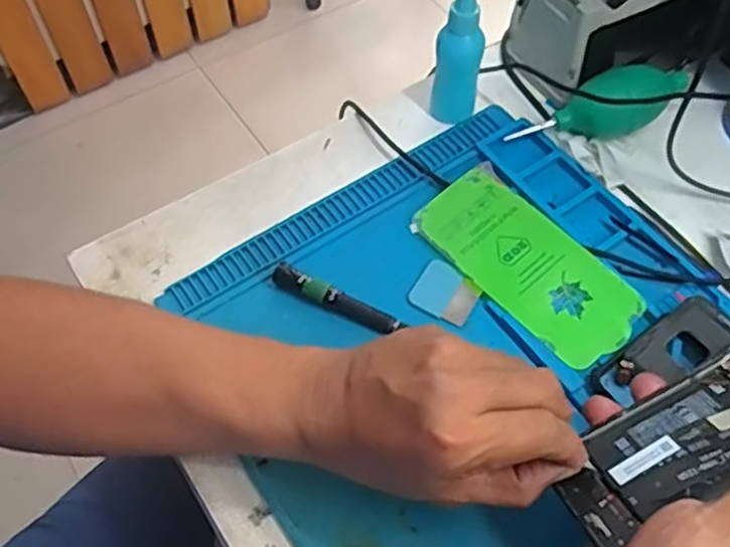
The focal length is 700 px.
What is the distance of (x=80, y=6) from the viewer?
1.514 metres

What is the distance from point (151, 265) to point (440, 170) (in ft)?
0.731

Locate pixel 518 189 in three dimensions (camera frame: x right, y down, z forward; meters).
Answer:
(0.114, -0.063, 0.519)

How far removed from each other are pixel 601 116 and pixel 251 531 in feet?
1.265

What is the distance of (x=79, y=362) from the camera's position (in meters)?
0.355

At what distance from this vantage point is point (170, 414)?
36.5 cm

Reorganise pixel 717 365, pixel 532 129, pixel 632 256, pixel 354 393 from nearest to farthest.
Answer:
pixel 354 393, pixel 717 365, pixel 632 256, pixel 532 129

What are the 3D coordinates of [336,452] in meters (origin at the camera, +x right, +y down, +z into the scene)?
(-0.014, 0.090, 0.349)

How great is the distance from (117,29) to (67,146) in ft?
0.940

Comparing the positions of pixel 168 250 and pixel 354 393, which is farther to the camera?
pixel 168 250

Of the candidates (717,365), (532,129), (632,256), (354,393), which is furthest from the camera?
(532,129)

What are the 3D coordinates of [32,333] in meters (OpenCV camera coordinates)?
(-0.168, 0.030, 0.353)

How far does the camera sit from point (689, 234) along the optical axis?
1.657ft

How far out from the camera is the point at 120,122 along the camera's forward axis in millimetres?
1615

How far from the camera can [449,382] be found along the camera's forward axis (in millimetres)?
316

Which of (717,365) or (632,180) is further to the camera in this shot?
(632,180)

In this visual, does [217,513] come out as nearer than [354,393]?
No

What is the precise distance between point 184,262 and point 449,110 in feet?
0.771

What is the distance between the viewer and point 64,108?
1619mm

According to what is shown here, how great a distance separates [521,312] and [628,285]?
77 mm

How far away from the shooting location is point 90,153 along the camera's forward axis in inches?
62.67

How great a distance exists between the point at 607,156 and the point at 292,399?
0.318m

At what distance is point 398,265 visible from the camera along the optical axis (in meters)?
0.482
